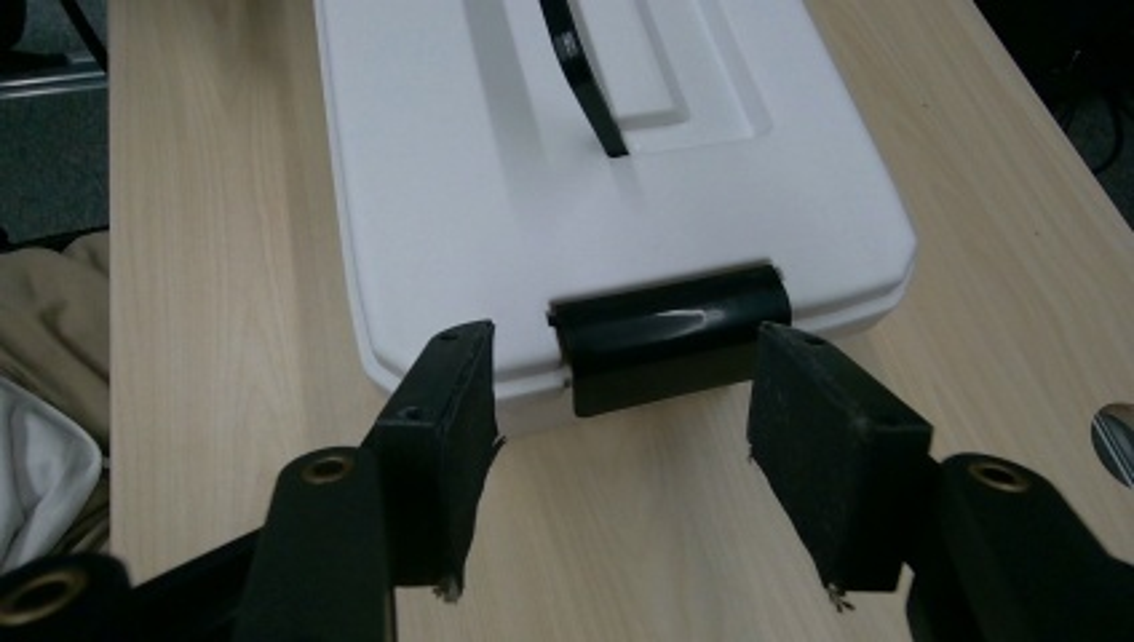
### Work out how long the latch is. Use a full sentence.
At full length, the latch measures close to 68 millimetres.

